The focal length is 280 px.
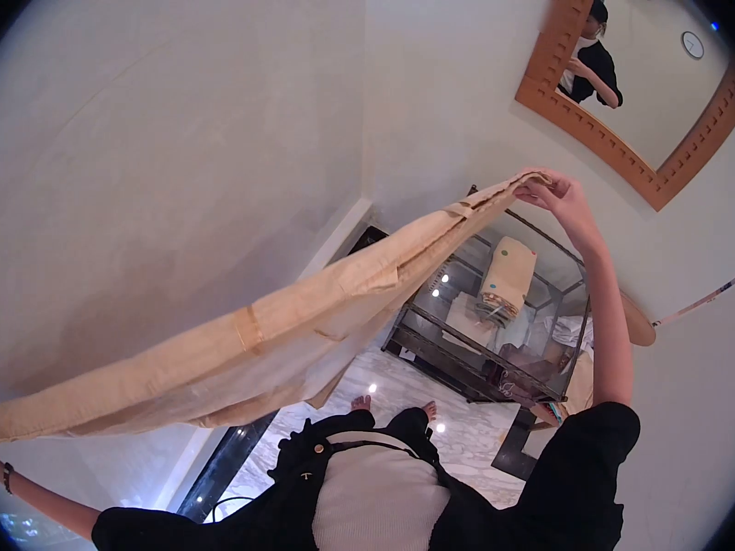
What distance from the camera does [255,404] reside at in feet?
2.52

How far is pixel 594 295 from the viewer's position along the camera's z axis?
28.8 centimetres

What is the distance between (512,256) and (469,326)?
32.8cm

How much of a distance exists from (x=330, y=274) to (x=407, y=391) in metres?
1.27

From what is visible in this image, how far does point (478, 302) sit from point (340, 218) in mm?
825

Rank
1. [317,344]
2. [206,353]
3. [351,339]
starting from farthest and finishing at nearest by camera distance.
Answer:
[351,339] > [317,344] > [206,353]

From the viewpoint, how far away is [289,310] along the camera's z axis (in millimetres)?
317

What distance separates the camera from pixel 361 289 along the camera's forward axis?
0.33m

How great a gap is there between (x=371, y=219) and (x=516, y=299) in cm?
93.8

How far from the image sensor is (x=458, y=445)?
4.208 feet

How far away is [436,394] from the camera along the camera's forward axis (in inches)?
54.81

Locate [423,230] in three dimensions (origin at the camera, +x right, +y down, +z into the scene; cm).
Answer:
(6.8, -5.5, 33.8)

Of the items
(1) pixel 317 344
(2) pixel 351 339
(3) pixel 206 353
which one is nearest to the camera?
(3) pixel 206 353

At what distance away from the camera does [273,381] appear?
600 mm

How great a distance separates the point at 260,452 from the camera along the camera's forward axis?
1.25 metres

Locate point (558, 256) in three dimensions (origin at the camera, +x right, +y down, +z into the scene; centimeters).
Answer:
(84.3, -8.5, 103.8)

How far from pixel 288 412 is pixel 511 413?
4.149ft

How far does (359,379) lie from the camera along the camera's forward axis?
1.45 metres

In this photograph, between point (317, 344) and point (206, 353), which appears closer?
point (206, 353)

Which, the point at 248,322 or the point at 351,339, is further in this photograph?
the point at 351,339

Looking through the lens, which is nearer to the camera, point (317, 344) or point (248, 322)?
point (248, 322)

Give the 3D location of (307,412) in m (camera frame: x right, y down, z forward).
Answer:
(-0.311, 0.710, 1.326)

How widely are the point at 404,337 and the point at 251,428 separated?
0.99 meters
